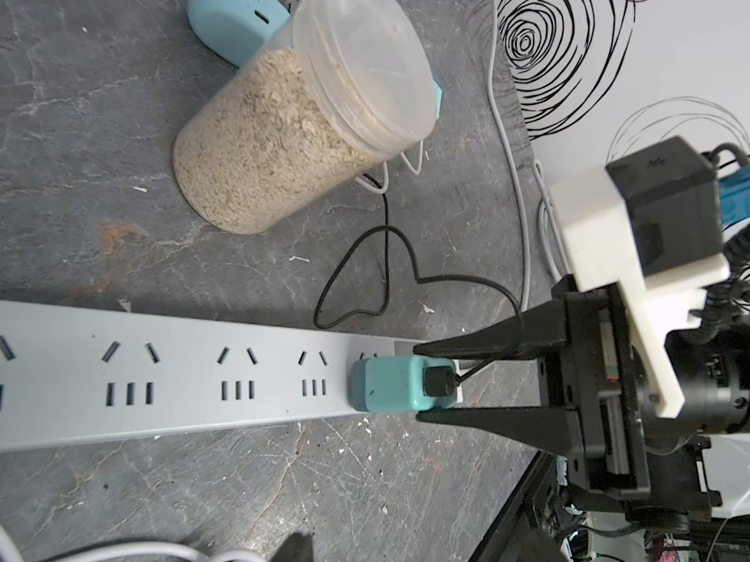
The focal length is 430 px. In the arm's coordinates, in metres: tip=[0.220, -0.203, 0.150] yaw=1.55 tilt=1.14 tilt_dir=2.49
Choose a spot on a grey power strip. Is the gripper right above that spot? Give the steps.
Grey power strip: at (70, 375)
Spot straight below the gripper: (140, 506)
Error right in the image ~ -0.038 m
Error up in the image ~ 0.044 m
Image right, in the arm's axes = (cos(yaw), sin(yaw)) = (cos(1.55), sin(1.55)) = (0.021, 1.000)
Image up, in the arm's axes = (-sin(yaw), cos(yaw)) = (-1.000, 0.021)
Move = error right * image right + error up * image up = -0.038 * (0.021, 1.000) + 0.044 * (-1.000, 0.021) = (-0.045, -0.037) m
Goal = tip + move = (0.220, -0.203) + (-0.045, -0.037) = (0.175, -0.240) m
Length of the move = sqrt((-0.045)**2 + (-0.037)**2) = 0.058 m
Lined up (within 0.02 m)? 0.058 >= 0.02, so no
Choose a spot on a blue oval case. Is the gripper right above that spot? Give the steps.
Blue oval case: at (233, 16)
Spot straight below the gripper: (140, 506)
Error right in the image ~ -0.012 m, after correcting for the viewing angle (in raw pixels, the point is right of the landing spot)
Error up in the image ~ 0.227 m
Image right, in the arm's axes = (cos(yaw), sin(yaw)) = (cos(1.55), sin(1.55)) = (0.021, 1.000)
Image up, in the arm's axes = (-sin(yaw), cos(yaw)) = (-1.000, 0.021)
Move = error right * image right + error up * image up = -0.012 * (0.021, 1.000) + 0.227 * (-1.000, 0.021) = (-0.227, -0.007) m
Goal = tip + move = (0.220, -0.203) + (-0.227, -0.007) = (-0.007, -0.210) m
Length of the move = sqrt((-0.227)**2 + (-0.007)**2) = 0.227 m
Lined up (within 0.02 m)? 0.227 >= 0.02, so no
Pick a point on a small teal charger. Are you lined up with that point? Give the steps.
Small teal charger: at (390, 385)
Spot straight below the gripper: (140, 506)
Error right in the image ~ 0.091 m
Error up in the image ~ 0.053 m
Image right, in the arm's axes = (cos(yaw), sin(yaw)) = (cos(1.55), sin(1.55)) = (0.021, 1.000)
Image up, in the arm's axes = (-sin(yaw), cos(yaw)) = (-1.000, 0.021)
Move = error right * image right + error up * image up = 0.091 * (0.021, 1.000) + 0.053 * (-1.000, 0.021) = (-0.051, 0.092) m
Goal = tip + move = (0.220, -0.203) + (-0.051, 0.092) = (0.169, -0.111) m
Length of the move = sqrt((-0.051)**2 + 0.092**2) = 0.105 m
Lined up (within 0.02 m)? 0.105 >= 0.02, so no
